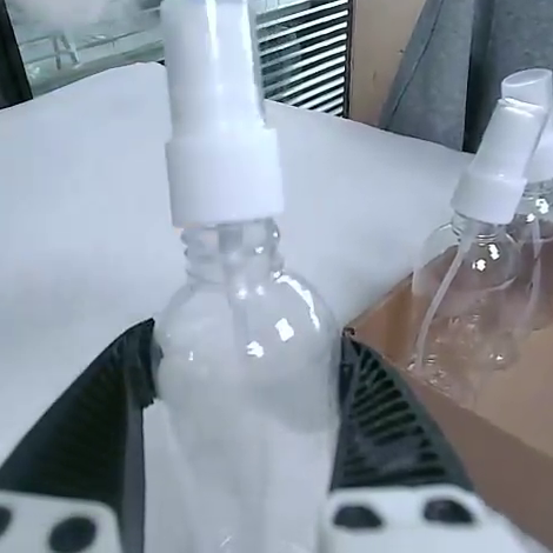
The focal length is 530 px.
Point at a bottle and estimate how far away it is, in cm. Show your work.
Pixel: (468, 261)
Endpoints: (425, 244), (518, 256)
Size in pixels = sqrt((518 - 425)^2 + (256 - 244)^2) = 94 px
Actual size ≈ 3.9 cm
Depth = focal length * actual size / size in pixels = 530 * 3.9 / 94 = 22.0 cm
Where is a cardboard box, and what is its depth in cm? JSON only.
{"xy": [541, 405], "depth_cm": 27.3}
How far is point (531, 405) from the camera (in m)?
0.273
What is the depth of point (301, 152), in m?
0.541
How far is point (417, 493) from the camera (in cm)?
7.9
